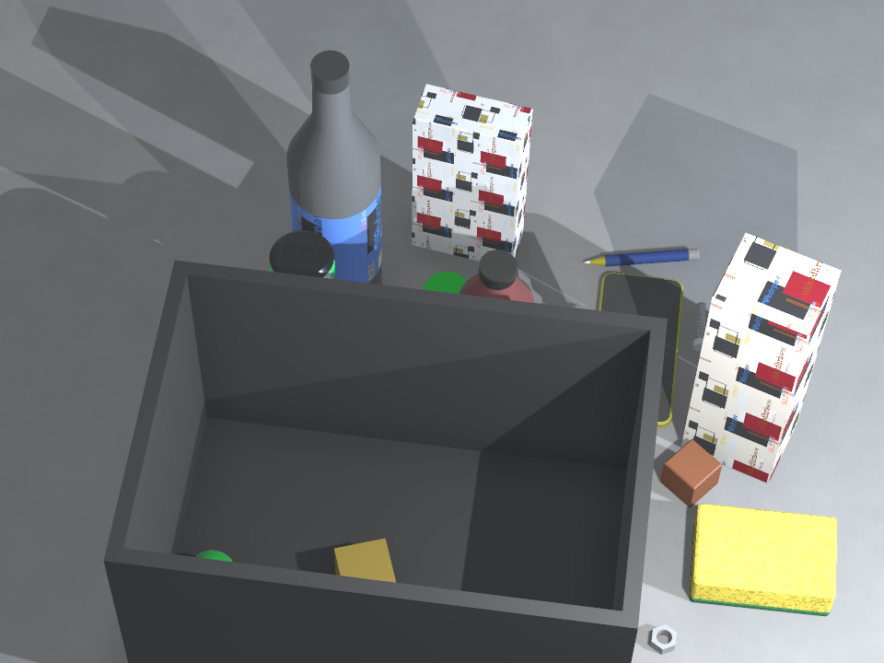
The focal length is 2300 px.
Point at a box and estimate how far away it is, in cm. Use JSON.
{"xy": [759, 354], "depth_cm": 177.8}
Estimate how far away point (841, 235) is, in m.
2.060
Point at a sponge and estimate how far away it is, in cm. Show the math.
Position in the image: (763, 560)
Endpoints: (692, 552), (835, 567)
Size in the image = sqrt((835 - 692)^2 + (567 - 552)^2) = 144 px
Real size ≈ 11.4 cm
Depth = focal length * real size / size in the image = 2300 * 11.4 / 144 = 182.1 cm
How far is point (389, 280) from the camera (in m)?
2.027
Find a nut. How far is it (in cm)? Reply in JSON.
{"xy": [667, 633], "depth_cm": 184.2}
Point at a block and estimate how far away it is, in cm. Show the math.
Position in the image: (691, 472)
Endpoints: (673, 493), (708, 453)
Size in the image = sqrt((708 - 673)^2 + (493 - 453)^2) = 53 px
Real size ≈ 4.5 cm
Depth = focal length * real size / size in the image = 2300 * 4.5 / 53 = 195.3 cm
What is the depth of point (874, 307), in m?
2.019
